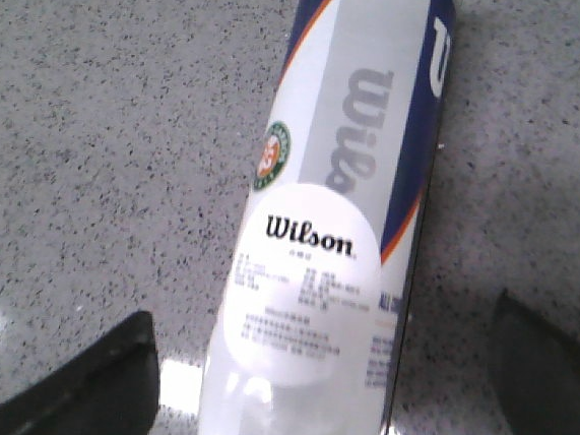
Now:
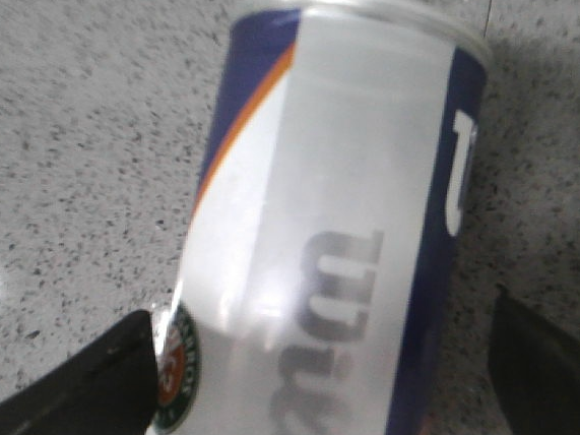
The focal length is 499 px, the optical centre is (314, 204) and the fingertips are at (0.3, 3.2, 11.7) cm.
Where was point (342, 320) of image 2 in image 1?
[370, 115]
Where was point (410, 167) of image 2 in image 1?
[409, 40]
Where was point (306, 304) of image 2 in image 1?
[351, 105]
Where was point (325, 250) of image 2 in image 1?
[362, 77]
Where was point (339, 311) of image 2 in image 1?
[369, 110]
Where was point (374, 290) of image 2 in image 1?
[388, 102]
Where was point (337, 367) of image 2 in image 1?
[368, 139]
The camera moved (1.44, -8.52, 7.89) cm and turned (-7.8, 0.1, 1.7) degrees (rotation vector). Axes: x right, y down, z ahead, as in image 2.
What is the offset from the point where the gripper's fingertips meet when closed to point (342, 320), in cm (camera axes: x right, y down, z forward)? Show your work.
Same point in image 1: (370, 115)
Lens distortion: small
Without the rotation = (370, 115) rotated by (7.8, -0.1, -1.7) degrees = (367, 41)
Parallax in y = 41 - 320 = -279 px
Pixels from centre = 41 - 204 = -163 px
Depth = (focal length * move down - pixels from centre * move ahead) / parallax = (499 * (-8.52) - (-163) * 7.89) / (-279) = (-4251.48 - (-1286.07)) / (-279) = -2965.41 / (-279) = 10.6 cm
Right of the camera = (x - centre x) * depth / focal length = (342 - 314) * 10.6 / 499 = 0.6 cm
Down from the camera = (y - centre y) * depth / focal length = (320 - 204) * 10.6 / 499 = 2.5 cm
Offset = (right, down, depth) - fingertips = (0.6, 2.5, 10.6) - (0.3, 3.2, 11.7) = (0.3, -0.7, -1.1) cm
Would closing now pinch that exact spot? maybe
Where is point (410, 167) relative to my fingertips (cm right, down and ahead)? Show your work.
Same point in image 1: (409, 40)
Lens distortion: small
Without the rotation = (409, 40) rotated by (7.8, -0.1, -1.7) degrees = (407, -42)
Parallax in y = -42 - 167 = -209 px
Pixels from centre = -42 - 204 = -246 px
Depth = (focal length * move down - pixels from centre * move ahead) / parallax = (499 * (-8.52) - (-246) * 7.89) / (-209) = (-4251.48 - (-1940.94)) / (-209) = -2310.54 / (-209) = 11.1 cm
Right of the camera = (x - centre x) * depth / focal length = (410 - 314) * 11.1 / 499 = 2.1 cm
Down from the camera = (y - centre y) * depth / focal length = (167 - 204) * 11.1 / 499 = -0.8 cm
Offset = (right, down, depth) - fingertips = (2.1, -0.8, 11.1) - (0.3, 3.2, 11.7) = (1.8, -4.0, -0.6) cm
Would closing now pinch that exact spot? no
